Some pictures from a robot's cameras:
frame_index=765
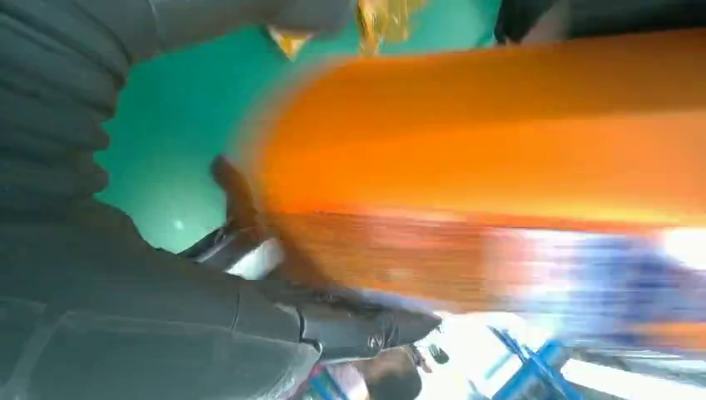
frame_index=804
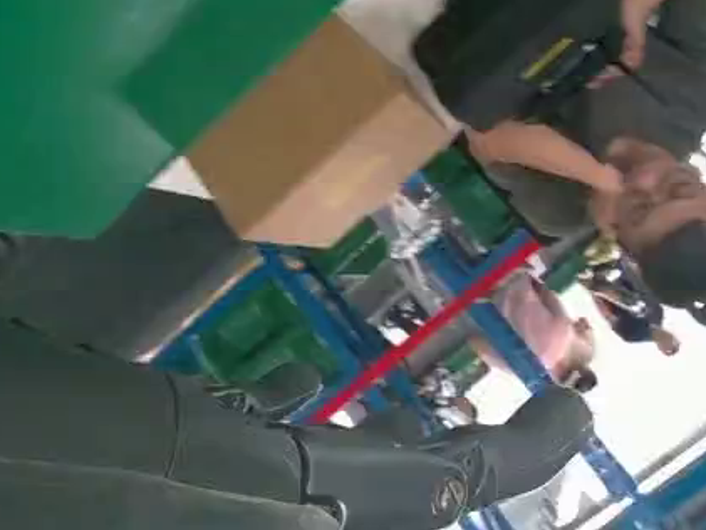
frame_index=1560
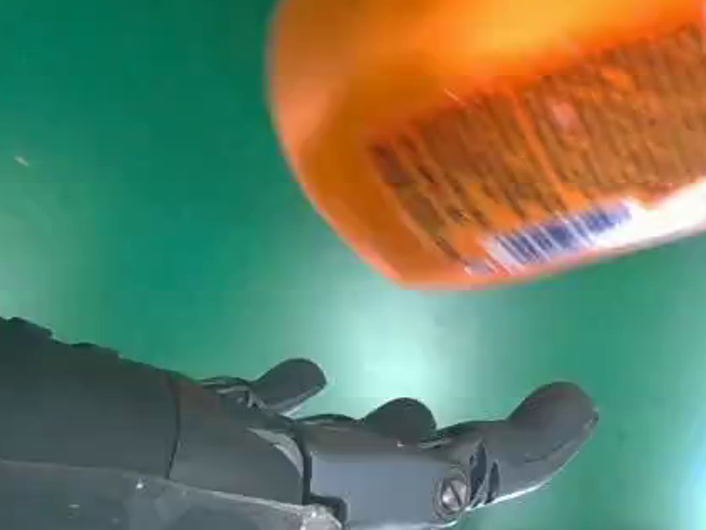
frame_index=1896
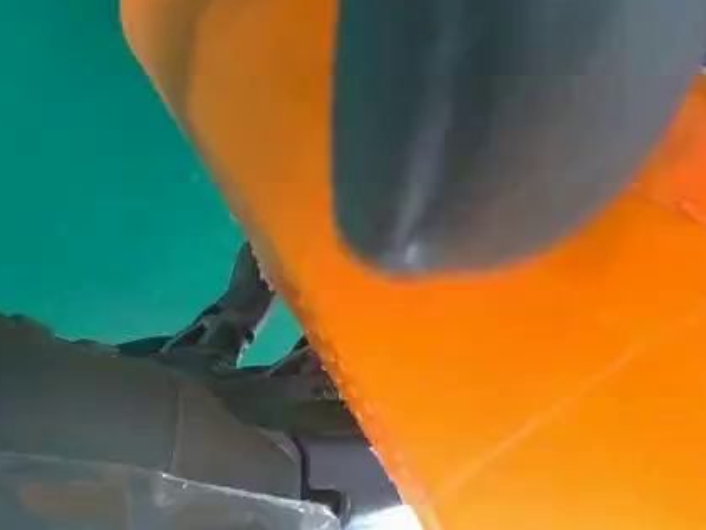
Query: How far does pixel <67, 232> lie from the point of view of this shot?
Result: ~14.2 inches.
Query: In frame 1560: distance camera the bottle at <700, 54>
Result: ~4.2 inches.
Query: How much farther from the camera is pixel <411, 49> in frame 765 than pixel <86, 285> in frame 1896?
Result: 7.6 inches.
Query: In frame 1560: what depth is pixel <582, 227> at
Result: ~5.4 inches.
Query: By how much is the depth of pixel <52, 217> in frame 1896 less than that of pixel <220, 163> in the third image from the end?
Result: 14.7 inches.
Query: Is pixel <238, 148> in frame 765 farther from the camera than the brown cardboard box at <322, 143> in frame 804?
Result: No.
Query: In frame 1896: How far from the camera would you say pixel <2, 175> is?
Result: ~12.9 inches.
